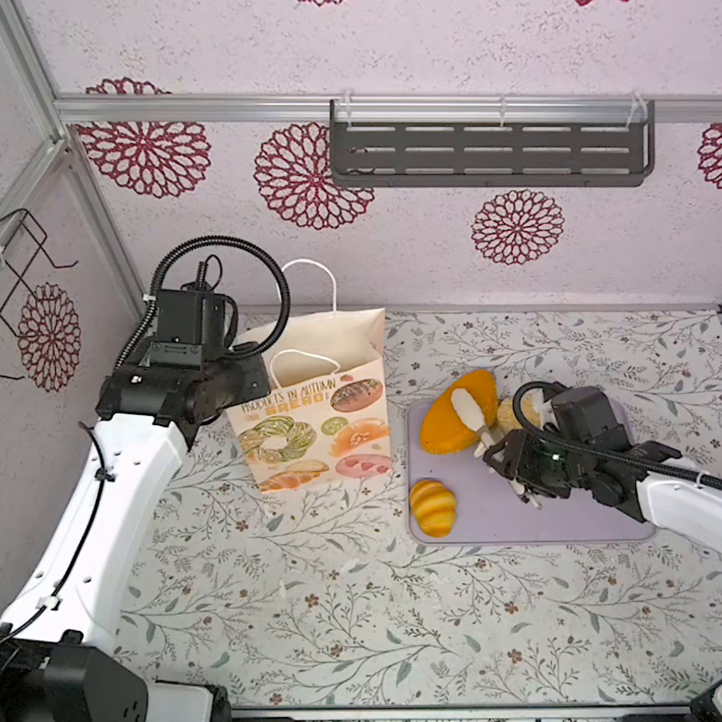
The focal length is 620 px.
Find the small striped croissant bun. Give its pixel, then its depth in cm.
(433, 503), 92.9 cm
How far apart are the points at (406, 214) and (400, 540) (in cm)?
56.8
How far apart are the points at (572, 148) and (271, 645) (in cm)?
84.2
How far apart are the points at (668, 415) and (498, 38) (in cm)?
66.7
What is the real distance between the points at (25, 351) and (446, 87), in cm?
73.7
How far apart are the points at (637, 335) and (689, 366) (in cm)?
11.0
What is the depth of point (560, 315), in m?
1.24
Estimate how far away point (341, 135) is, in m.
0.95
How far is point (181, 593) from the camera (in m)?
0.88
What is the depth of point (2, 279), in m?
0.82
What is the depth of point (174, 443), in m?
0.52
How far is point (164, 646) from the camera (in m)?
0.84
